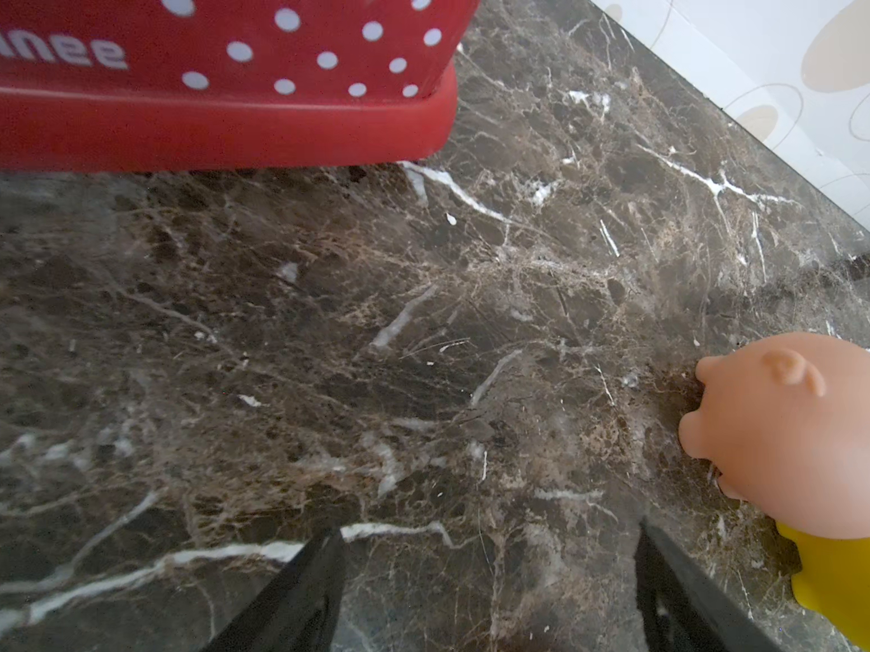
**To slide the peach-pink pig at pixel (817,430) toward the centre of the photo, which side of it should you push on, right or left? Return JSON.**
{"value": "right"}

**Swiping the peach-pink pig at pixel (817,430) away from the gripper: right or left, from the camera's view? Return JSON.**
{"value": "right"}

